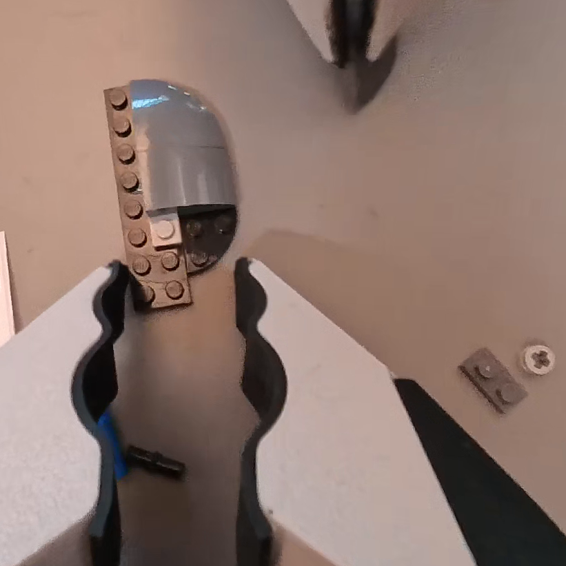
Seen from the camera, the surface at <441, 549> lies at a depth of 6.9 cm.
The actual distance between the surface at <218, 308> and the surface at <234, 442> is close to 3.7 cm.
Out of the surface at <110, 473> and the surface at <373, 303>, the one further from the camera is the surface at <373, 303>.
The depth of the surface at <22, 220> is 15.1 cm.
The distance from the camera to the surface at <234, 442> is 14.8 cm.
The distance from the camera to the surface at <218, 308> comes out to 15.3 cm.
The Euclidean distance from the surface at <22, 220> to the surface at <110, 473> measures 10.4 cm.
